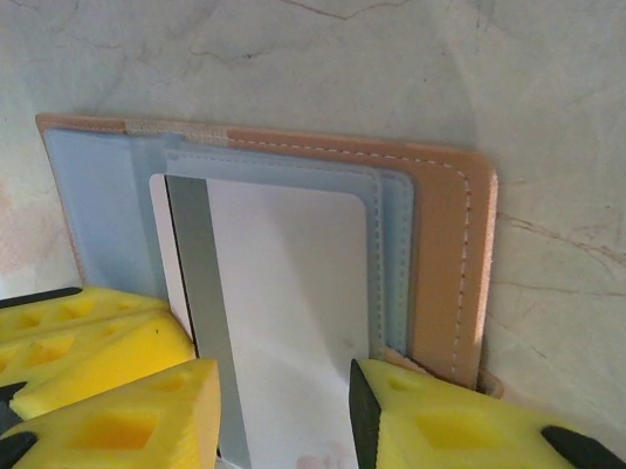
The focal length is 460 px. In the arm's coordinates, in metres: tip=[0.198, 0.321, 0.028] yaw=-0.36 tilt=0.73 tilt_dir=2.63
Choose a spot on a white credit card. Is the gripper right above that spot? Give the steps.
White credit card: pixel (284, 278)
Where the gripper would land: (317, 357)
Error right in the image ~ -0.008 m
Error up in the image ~ 0.017 m
Image right, in the arm's axes = (cos(yaw), sin(yaw)) = (cos(-0.36), sin(-0.36)) = (0.936, -0.352)
Image up, in the arm's axes = (-sin(yaw), cos(yaw)) = (0.352, 0.936)
Move = error right * image right + error up * image up = -0.008 * (0.936, -0.352) + 0.017 * (0.352, 0.936) = (-0.002, 0.019) m
New position = tip + move = (0.198, 0.321) + (-0.002, 0.019) = (0.196, 0.340) m
Length of the move = sqrt((-0.002)**2 + 0.019**2) = 0.019 m
Lined up (within 0.02 m)? 0.019 < 0.02, so yes
